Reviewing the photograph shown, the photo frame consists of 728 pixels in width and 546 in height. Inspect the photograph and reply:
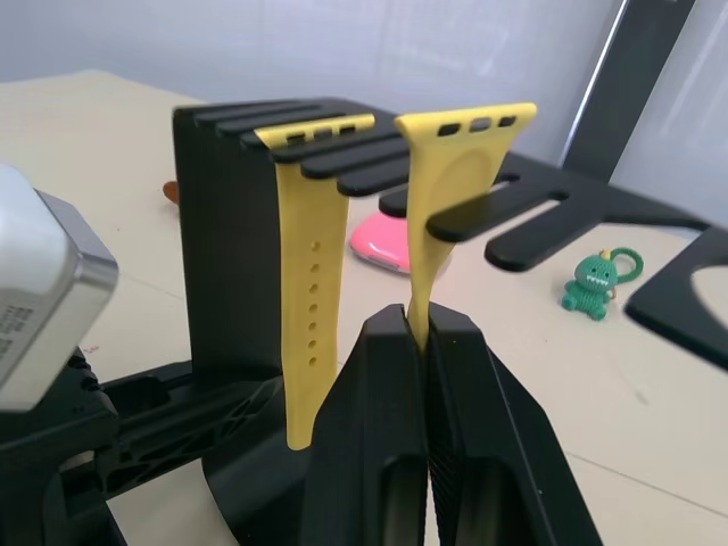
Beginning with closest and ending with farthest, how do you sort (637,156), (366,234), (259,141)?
(259,141) → (366,234) → (637,156)

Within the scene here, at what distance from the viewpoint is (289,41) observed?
2.480 ft

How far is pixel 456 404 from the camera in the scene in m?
0.06

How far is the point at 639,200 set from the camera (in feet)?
0.27

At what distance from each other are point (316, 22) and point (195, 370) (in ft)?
2.37

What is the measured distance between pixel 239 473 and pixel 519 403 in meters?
0.16

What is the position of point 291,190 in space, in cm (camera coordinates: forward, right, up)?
(9.4, -1.5, 1.7)

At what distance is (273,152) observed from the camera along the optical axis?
0.286 feet

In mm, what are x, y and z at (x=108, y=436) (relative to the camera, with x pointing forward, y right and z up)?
(116, -67, -43)

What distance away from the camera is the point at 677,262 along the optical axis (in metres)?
0.08

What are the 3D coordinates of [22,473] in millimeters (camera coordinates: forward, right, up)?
(99, -76, -45)

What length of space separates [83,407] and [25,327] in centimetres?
4.2

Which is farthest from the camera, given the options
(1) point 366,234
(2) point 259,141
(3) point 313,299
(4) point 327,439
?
(1) point 366,234

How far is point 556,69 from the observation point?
658 millimetres

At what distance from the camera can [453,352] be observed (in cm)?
7.3

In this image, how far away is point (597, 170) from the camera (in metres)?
0.66

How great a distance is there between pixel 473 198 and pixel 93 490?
4.71 inches

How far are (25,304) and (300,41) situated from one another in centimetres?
78.0

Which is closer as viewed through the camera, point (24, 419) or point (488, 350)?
point (488, 350)

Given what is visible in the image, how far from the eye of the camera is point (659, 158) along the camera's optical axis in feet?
2.07

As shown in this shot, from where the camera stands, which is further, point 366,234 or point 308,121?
point 366,234

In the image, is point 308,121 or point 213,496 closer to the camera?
point 308,121

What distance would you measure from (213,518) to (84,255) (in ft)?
0.51
